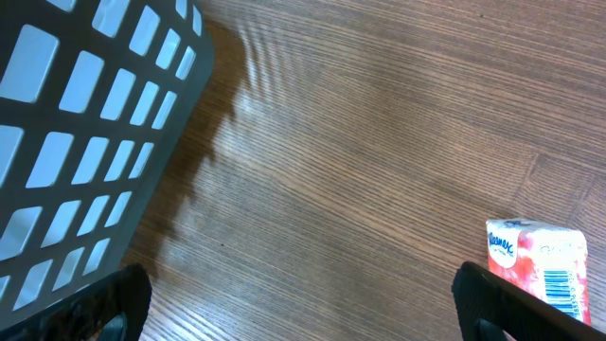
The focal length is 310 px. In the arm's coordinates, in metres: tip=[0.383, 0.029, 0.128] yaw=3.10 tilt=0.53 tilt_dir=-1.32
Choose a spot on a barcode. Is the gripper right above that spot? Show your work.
Barcode: at (561, 293)
Going straight down, the gripper lands at: (333, 225)
Offset right in the picture ≈ 0.123 m
Offset up in the picture ≈ -0.025 m
Picture right, in the arm's axes = (cos(yaw), sin(yaw)) = (cos(3.10), sin(3.10)) = (-0.999, 0.042)
Picture up, in the arm's axes = (-sin(yaw), cos(yaw)) = (-0.042, -0.999)
Move = offset right * picture right + offset up * picture up = 0.123 * (-0.999, 0.042) + (-0.025) * (-0.042, -0.999) = (-0.122, 0.030) m
New position = tip + move = (0.383, 0.029) + (-0.122, 0.030) = (0.261, 0.059) m
Distance to move = sqrt((-0.122)^2 + 0.030^2) = 0.126 m
Lined up (within 0.02 m)? 0.126 >= 0.02, so no
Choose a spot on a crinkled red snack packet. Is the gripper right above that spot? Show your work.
Crinkled red snack packet: at (537, 250)
Going straight down, the gripper lands at: (333, 225)
Offset right in the picture ≈ 0.113 m
Offset up in the picture ≈ -0.003 m
Picture right, in the arm's axes = (cos(yaw), sin(yaw)) = (cos(3.10), sin(3.10)) = (-0.999, 0.042)
Picture up, in the arm's axes = (-sin(yaw), cos(yaw)) = (-0.042, -0.999)
Move = offset right * picture right + offset up * picture up = 0.113 * (-0.999, 0.042) + (-0.003) * (-0.042, -0.999) = (-0.113, 0.008) m
New position = tip + move = (0.383, 0.029) + (-0.113, 0.008) = (0.270, 0.037) m
Distance to move = sqrt((-0.113)^2 + 0.008^2) = 0.113 m
Lined up (within 0.02 m)? 0.113 >= 0.02, so no
